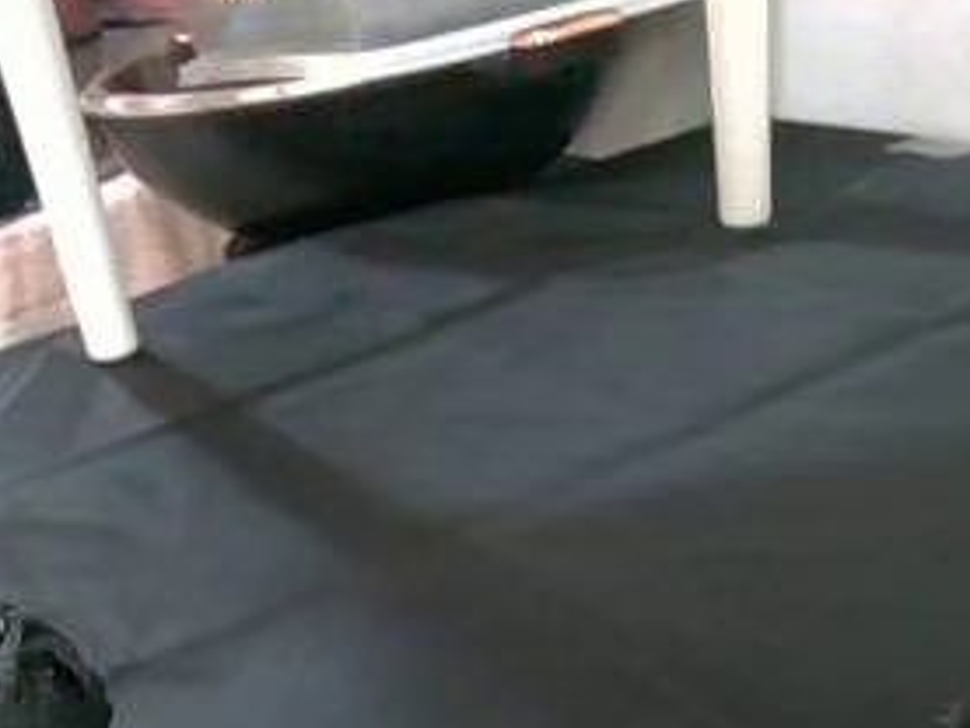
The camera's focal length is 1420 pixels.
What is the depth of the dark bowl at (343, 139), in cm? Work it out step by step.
Real size ≈ 27.7 cm
Opposite edges: (116, 152), (577, 126)
Size in pixels = √((577 - 116)² + (152 - 126)²) = 462 px
Distance = focal length · real size / size in pixels = 1420 · 27.7 / 462 = 85.1 cm
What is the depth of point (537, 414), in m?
0.528
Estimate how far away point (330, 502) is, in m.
0.492
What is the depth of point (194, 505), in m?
0.509
